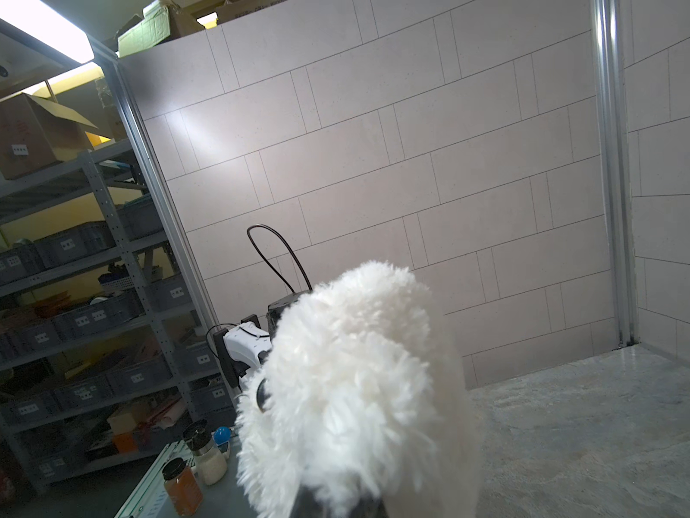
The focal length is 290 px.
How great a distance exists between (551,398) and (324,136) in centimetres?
75.0

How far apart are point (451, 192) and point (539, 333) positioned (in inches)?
16.56

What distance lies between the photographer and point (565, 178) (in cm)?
72.7

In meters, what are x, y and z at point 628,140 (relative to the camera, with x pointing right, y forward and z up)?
(0.610, 0.681, 0.238)

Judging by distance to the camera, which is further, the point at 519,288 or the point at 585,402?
the point at 519,288

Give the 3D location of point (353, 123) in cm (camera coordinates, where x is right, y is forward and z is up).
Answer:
(1.6, 71.4, 29.7)

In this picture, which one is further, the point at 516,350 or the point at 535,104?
the point at 516,350

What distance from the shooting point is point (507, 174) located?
0.729 metres

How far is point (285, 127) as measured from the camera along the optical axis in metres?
0.710

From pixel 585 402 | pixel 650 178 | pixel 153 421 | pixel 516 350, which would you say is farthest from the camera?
pixel 153 421

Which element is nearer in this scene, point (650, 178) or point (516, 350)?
point (650, 178)

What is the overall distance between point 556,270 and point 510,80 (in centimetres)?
43.8

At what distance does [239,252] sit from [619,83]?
91.3cm

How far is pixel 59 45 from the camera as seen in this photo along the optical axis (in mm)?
515

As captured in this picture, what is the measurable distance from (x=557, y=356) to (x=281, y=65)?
977 mm

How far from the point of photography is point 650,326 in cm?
71.0

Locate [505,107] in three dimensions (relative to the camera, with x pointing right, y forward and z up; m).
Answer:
(0.365, 0.710, 0.321)

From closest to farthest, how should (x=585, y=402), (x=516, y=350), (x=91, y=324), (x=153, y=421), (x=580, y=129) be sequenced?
1. (x=585, y=402)
2. (x=580, y=129)
3. (x=516, y=350)
4. (x=91, y=324)
5. (x=153, y=421)

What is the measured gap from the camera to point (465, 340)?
78.1 centimetres

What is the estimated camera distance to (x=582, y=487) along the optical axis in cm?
45.4

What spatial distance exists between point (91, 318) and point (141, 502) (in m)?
1.651

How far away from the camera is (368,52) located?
27.52 inches

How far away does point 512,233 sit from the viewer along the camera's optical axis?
0.747 m
